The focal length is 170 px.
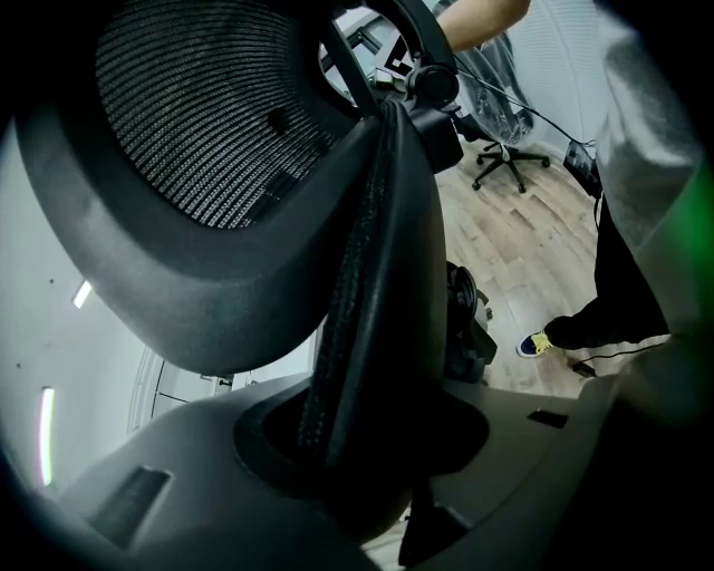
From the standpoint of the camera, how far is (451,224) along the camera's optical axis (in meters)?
1.21

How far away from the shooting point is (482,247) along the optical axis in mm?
955

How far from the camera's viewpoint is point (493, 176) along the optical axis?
1.03 m

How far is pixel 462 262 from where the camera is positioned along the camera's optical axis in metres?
1.03

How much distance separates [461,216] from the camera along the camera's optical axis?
116.0cm

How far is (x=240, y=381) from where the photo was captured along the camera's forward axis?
94.9 centimetres

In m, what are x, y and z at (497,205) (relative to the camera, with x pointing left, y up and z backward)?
(-1.041, 0.604, -0.955)

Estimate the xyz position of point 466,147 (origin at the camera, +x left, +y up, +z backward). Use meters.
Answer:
(-1.260, 1.589, -1.375)

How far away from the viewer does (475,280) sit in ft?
3.03

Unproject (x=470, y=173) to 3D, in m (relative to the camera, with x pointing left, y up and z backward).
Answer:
(-1.083, 1.083, -1.234)

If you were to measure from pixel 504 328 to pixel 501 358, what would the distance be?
16.0 centimetres

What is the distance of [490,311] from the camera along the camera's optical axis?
0.79 metres

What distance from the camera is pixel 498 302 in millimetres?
785
